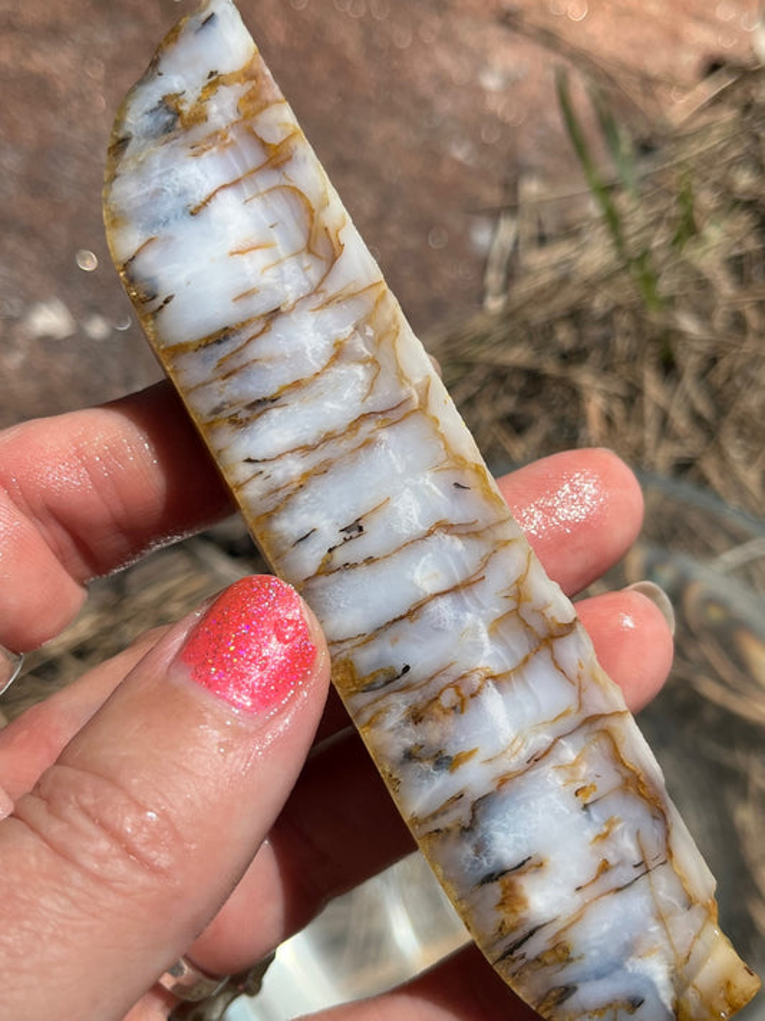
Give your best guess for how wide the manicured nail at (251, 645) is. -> 13 mm.
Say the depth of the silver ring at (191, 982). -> 204 mm.
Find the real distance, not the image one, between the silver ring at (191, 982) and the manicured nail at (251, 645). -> 79 mm.
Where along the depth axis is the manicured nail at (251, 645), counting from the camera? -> 146 mm.
